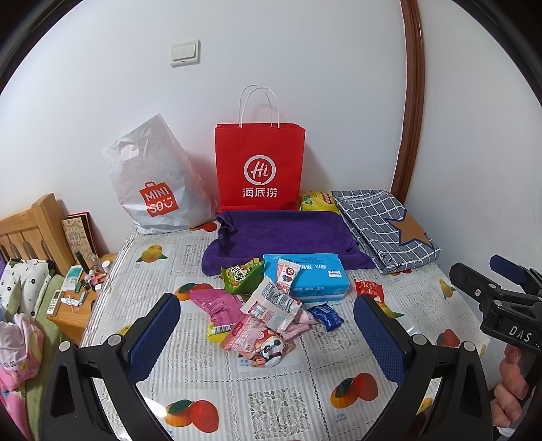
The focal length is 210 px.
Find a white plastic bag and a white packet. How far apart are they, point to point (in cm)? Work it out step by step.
White plastic bag: pixel (156, 183), depth ≈ 44.8 cm
White packet: pixel (271, 305), depth ≈ 29.4 cm
Gap across the image ≈ 36.1 cm
Depth gap = 44.8 - 29.4 = 15.4 cm
Distance = √(gap across the image² + depth gap²) = √(36.1² + 15.4²) = 39.2 cm
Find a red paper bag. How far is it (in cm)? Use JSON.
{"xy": [259, 168], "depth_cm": 52.6}
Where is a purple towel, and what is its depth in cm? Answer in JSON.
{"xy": [285, 237], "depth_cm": 54.3}
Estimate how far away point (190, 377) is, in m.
0.24
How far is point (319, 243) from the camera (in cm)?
52.5
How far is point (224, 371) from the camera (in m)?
0.26
